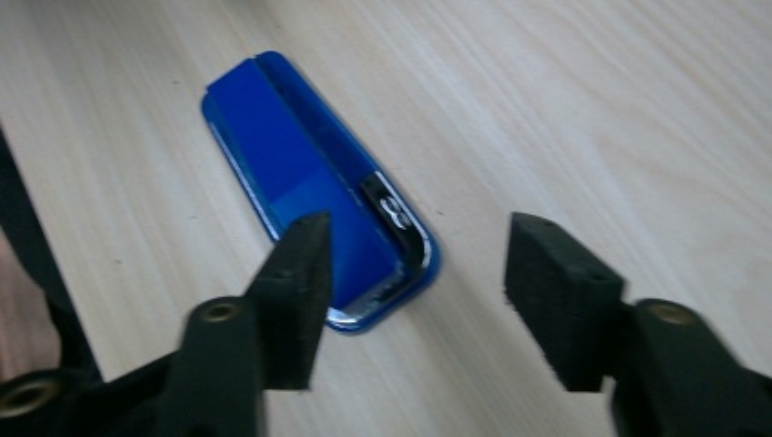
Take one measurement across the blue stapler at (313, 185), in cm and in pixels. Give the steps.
Physical size ~ 13.0 cm
Endpoints: (232, 71), (397, 304)
Size in pixels = sqrt((397 - 232)**2 + (304 - 71)**2) = 286 px
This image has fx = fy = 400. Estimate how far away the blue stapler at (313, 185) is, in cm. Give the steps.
Depth = focal length * physical size / size in pixels = 400 * 13.0 / 286 = 18.2 cm
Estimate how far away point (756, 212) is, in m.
0.158
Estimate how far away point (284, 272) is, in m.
0.073
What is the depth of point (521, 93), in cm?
18.0
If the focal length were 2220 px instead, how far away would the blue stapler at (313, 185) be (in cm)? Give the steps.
Depth = focal length * physical size / size in pixels = 2220 * 13.0 / 286 = 100.9 cm
